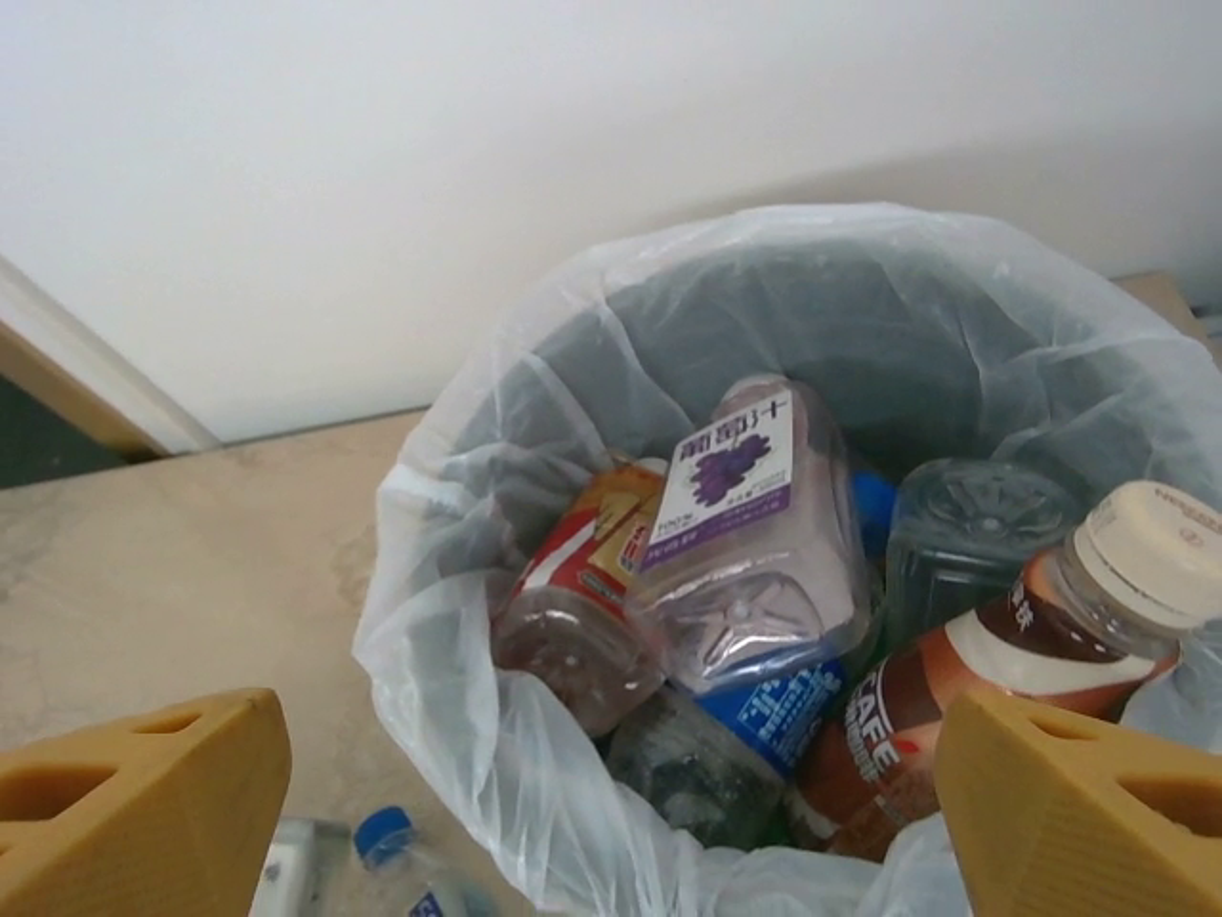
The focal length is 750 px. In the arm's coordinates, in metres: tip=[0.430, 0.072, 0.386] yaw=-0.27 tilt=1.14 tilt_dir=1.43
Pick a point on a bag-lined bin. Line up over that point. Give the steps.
Bag-lined bin: pixel (575, 363)
Where the gripper would land: (738, 869)
Error right in the picture: about -0.050 m
Error up in the picture: about 0.188 m
Picture right, in the arm's axes = (cos(yaw), sin(yaw)) = (cos(-0.27), sin(-0.27)) = (0.964, -0.267)
Picture up, in the arm's axes = (-sin(yaw), cos(yaw)) = (0.267, 0.964)
Move = error right * picture right + error up * picture up = -0.050 * (0.964, -0.267) + 0.188 * (0.267, 0.964) = (0.002, 0.195) m
New position = tip + move = (0.430, 0.072) + (0.002, 0.195) = (0.432, 0.267) m
Distance to move = sqrt(0.002^2 + 0.195^2) = 0.195 m
Lined up already (within 0.02 m)? 0.195 >= 0.02, so no
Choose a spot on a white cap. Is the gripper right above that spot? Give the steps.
White cap: pixel (1158, 551)
Where the gripper would land: (738, 869)
Error right in the picture: about 0.101 m
Error up in the picture: about 0.052 m
Picture right, in the arm's axes = (cos(yaw), sin(yaw)) = (cos(-0.27), sin(-0.27)) = (0.964, -0.267)
Picture up, in the arm's axes = (-sin(yaw), cos(yaw)) = (0.267, 0.964)
Move = error right * picture right + error up * picture up = 0.101 * (0.964, -0.267) + 0.052 * (0.267, 0.964) = (0.111, 0.023) m
New position = tip + move = (0.430, 0.072) + (0.111, 0.023) = (0.541, 0.095) m
Distance to move = sqrt(0.111^2 + 0.023^2) = 0.113 m
Lined up (within 0.02 m)? 0.113 >= 0.02, so no
